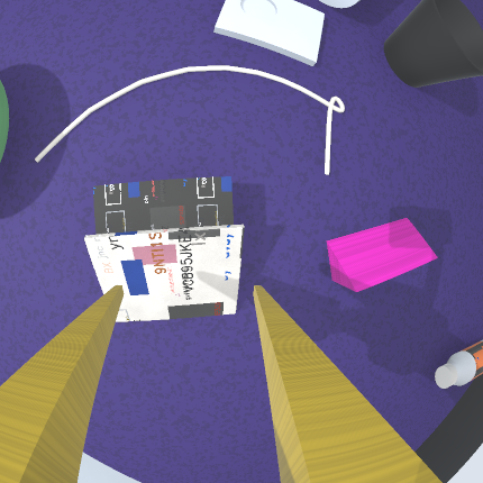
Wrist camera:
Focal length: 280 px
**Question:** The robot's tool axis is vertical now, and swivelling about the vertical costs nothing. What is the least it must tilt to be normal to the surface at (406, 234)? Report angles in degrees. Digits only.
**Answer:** 48

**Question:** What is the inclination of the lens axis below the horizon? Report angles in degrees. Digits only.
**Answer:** 77

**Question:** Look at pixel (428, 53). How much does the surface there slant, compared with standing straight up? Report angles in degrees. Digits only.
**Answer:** 8

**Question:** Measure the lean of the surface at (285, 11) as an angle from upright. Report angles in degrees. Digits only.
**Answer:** 90

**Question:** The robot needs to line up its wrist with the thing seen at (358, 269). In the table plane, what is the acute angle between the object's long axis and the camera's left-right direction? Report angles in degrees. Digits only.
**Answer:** 13

